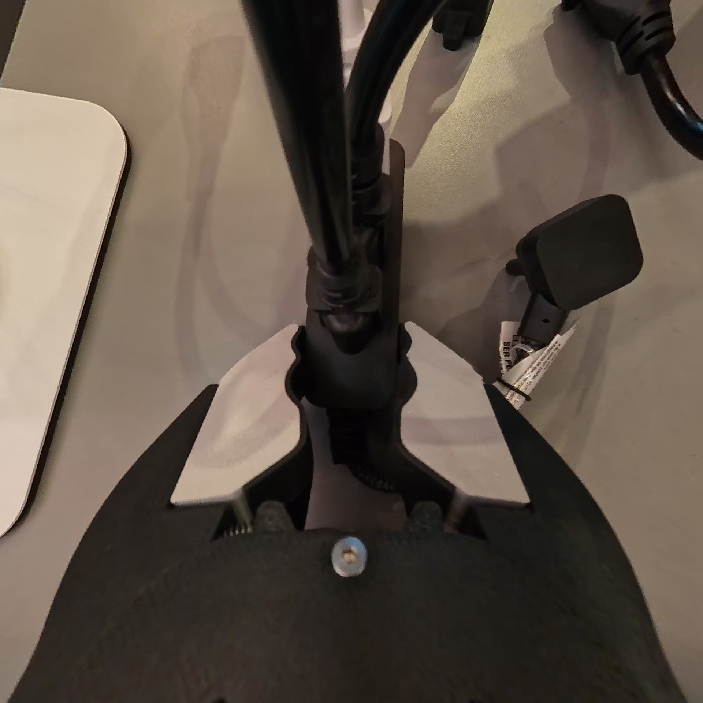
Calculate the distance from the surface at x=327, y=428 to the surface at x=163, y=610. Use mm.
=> about 100 millimeters
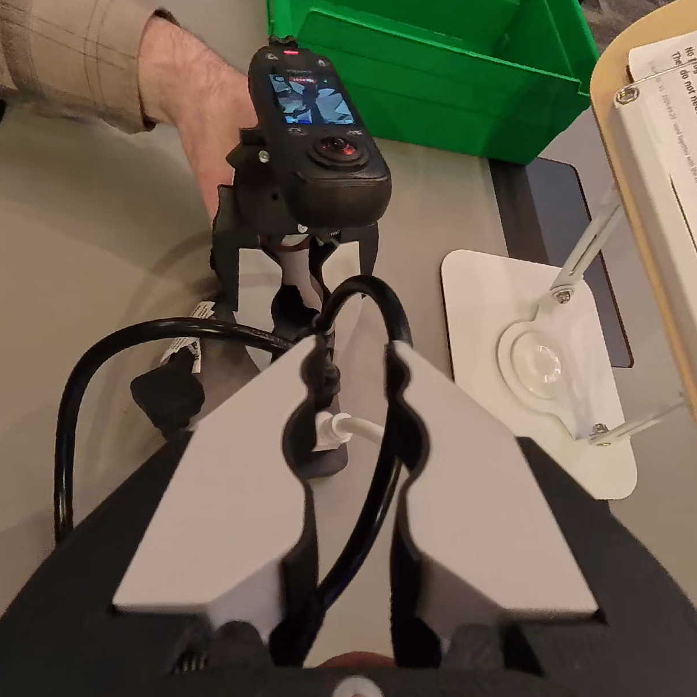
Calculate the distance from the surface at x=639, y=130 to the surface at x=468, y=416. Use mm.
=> about 254 millimeters
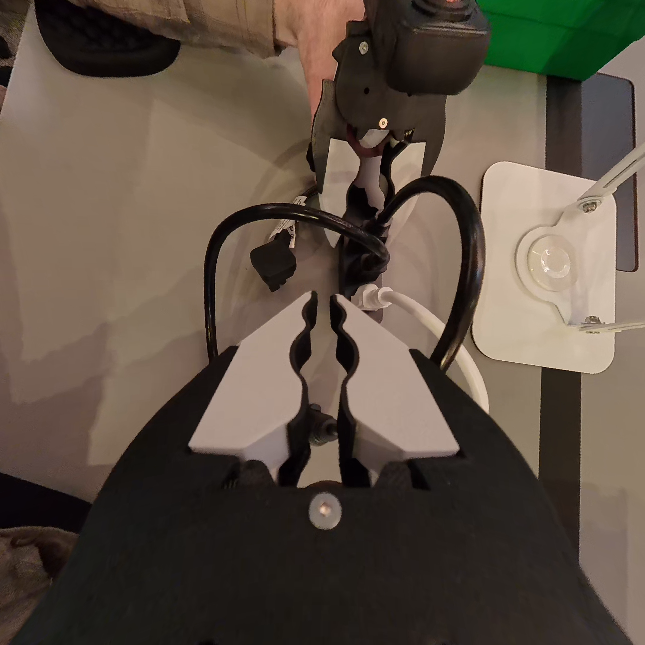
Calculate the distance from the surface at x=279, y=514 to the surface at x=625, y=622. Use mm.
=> about 469 millimeters
